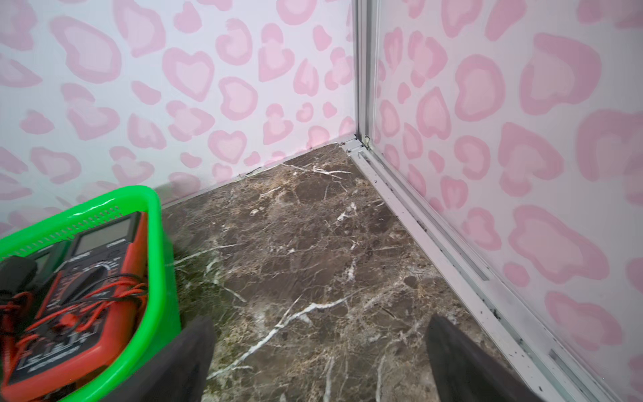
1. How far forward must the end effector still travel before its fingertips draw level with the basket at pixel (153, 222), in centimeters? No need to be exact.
18 cm
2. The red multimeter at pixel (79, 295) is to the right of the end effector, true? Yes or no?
no
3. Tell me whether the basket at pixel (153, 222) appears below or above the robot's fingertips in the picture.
above
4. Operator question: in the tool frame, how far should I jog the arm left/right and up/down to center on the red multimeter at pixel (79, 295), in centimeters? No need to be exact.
24 cm to the left, 9 cm down
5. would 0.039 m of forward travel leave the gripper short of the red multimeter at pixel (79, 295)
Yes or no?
yes
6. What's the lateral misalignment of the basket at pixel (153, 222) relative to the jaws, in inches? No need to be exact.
8 in to the left
